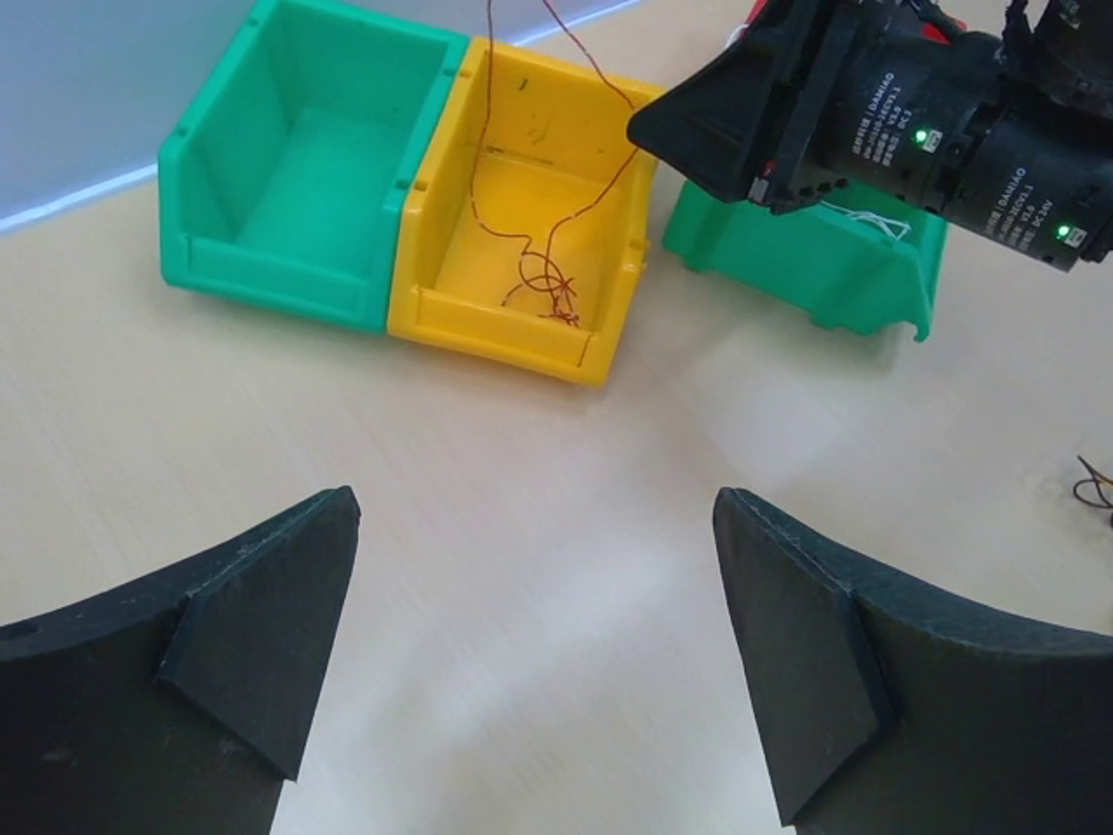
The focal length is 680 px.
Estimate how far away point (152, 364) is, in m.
0.366
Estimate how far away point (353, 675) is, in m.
0.314
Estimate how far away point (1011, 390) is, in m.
0.436
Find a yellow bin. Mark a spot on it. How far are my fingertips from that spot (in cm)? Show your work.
Where the fingertips would meet: pixel (534, 501), depth ≈ 14.9 cm
Yellow bin: pixel (553, 148), depth ≈ 44.2 cm
Forward = object depth − fingertip depth = 44.2 − 14.9 = 29.3 cm
Right of the fingertips ≈ 0.1 cm
Down from the fingertips ≈ -19.8 cm
Straight-line distance = √(forward² + right² + down²) = √(29.3² + 0.1² + (-19.8)²) = 35.4 cm
